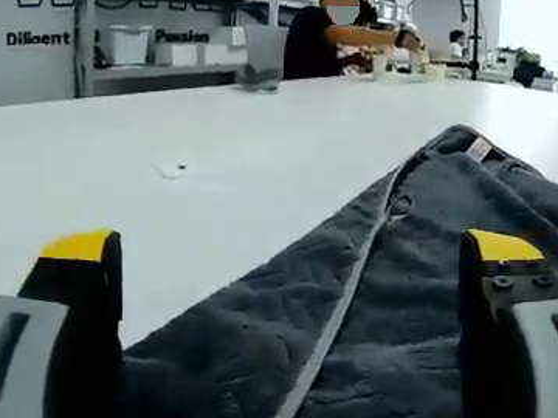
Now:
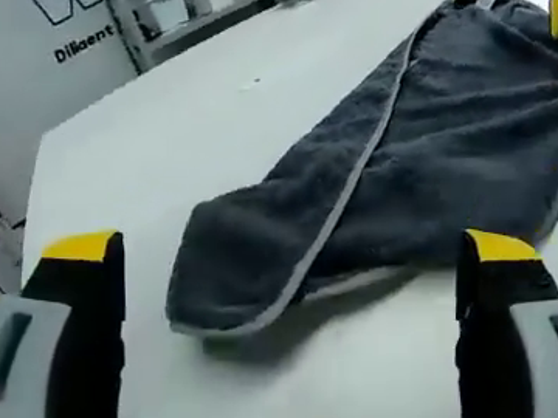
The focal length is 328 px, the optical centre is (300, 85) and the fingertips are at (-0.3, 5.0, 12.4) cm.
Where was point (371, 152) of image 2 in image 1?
[323, 357]
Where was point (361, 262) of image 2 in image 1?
out of view
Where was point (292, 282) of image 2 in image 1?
out of view
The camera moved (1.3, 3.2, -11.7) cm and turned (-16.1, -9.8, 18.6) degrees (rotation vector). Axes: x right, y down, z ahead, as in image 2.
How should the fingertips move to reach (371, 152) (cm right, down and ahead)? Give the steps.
Same point in image 1: (323, 357)
Lens distortion: too large to triangulate
Depth by eye ≈ 26.8 cm
Right of the camera ≈ 6.0 cm
Down from the camera ≈ 5.6 cm
Offset = (right, down, depth) − fingertips = (6.0, 5.6, 26.8) − (-0.3, 5.0, 12.4) = (6.3, 0.6, 14.4) cm
Between the fingers? no
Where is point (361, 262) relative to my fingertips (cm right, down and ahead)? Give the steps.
Same point in image 1: out of view, so can't triangulate
Depth by eye ≈ 17.3 cm
Right of the camera ≈ 3.7 cm
Down from the camera ≈ 10.6 cm
Offset = (right, down, depth) − fingertips = (3.7, 10.6, 17.3) − (-0.3, 5.0, 12.4) = (4.0, 5.6, 4.9) cm
Between the fingers? no
